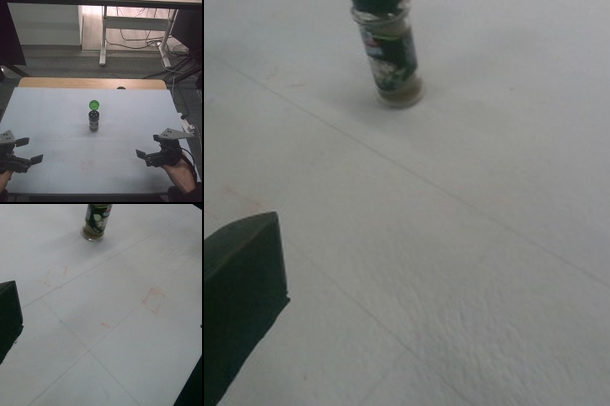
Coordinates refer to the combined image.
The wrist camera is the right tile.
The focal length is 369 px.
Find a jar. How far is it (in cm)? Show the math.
Location: (387, 53)
Endpoints: (367, 54), (414, 48)
Size in pixels = sqrt((414 - 367)^2 + (54 - 48)^2) = 47 px
Real size ≈ 3.5 cm
Distance from the camera = focal length * real size / size in pixels = 369 * 3.5 / 47 = 27.5 cm
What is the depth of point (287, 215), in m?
0.26
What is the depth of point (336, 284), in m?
0.22
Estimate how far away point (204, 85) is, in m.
0.37
